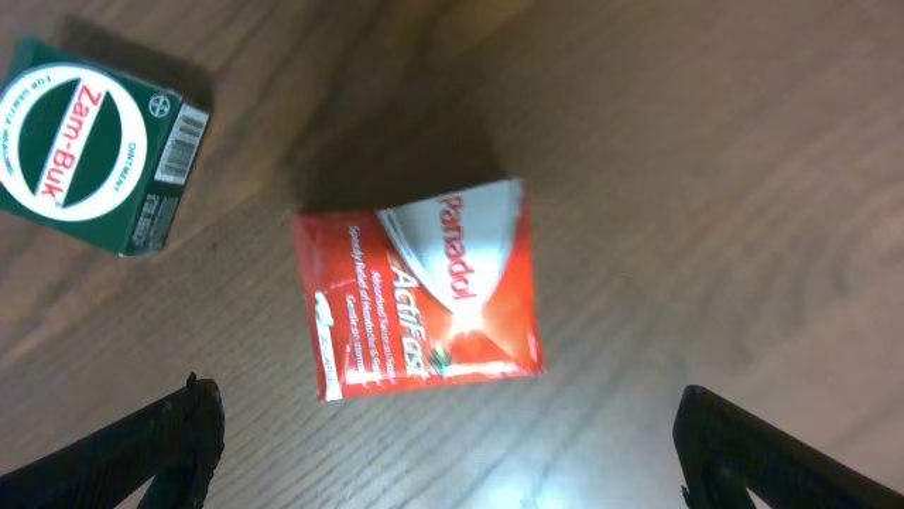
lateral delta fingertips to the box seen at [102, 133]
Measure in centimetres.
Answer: 12.5 cm left
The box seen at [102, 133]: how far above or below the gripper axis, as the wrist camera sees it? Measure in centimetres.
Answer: 4.2 cm up
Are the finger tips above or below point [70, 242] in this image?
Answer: below
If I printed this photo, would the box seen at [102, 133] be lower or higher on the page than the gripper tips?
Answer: higher
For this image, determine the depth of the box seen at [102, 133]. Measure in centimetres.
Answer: 16.4 cm
